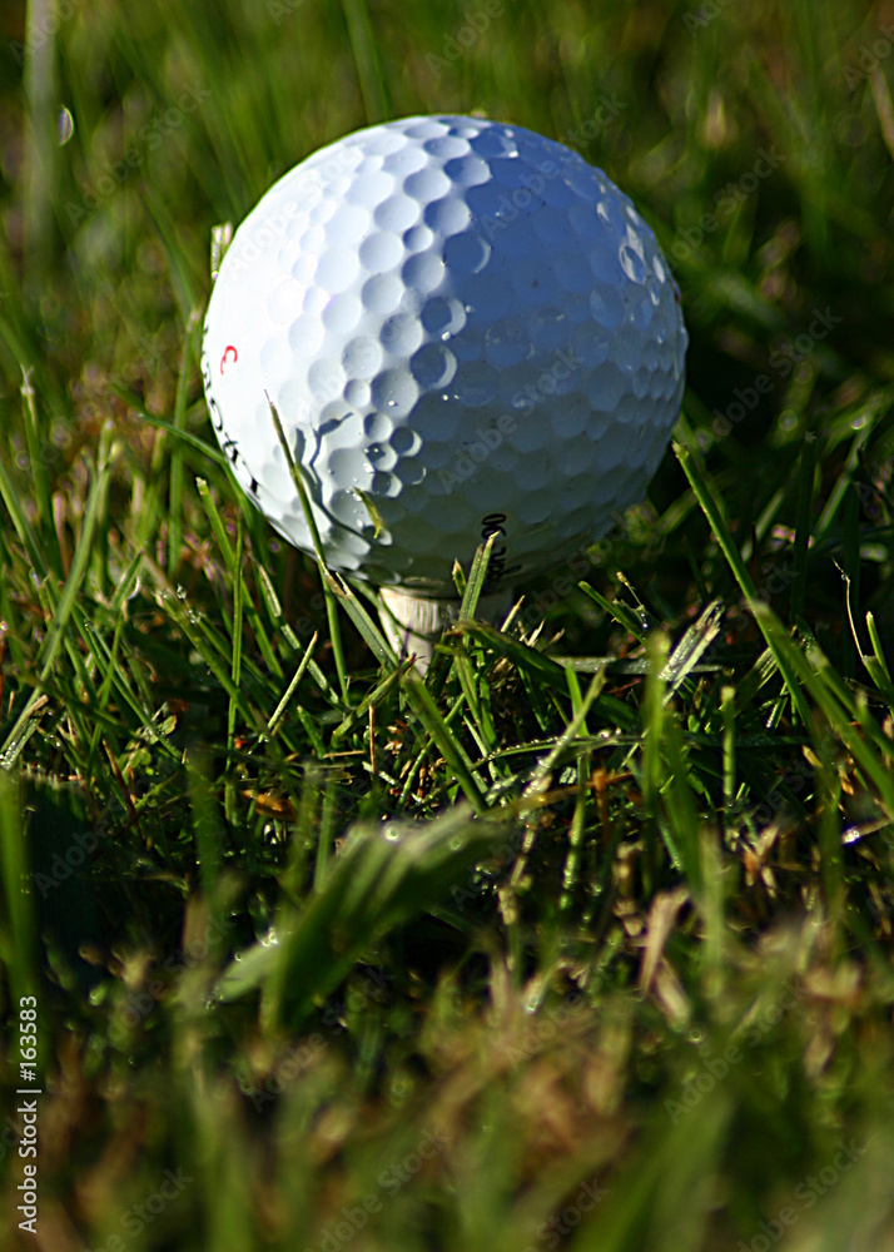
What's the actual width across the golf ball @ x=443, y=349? 43 mm
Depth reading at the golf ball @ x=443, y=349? 132 mm
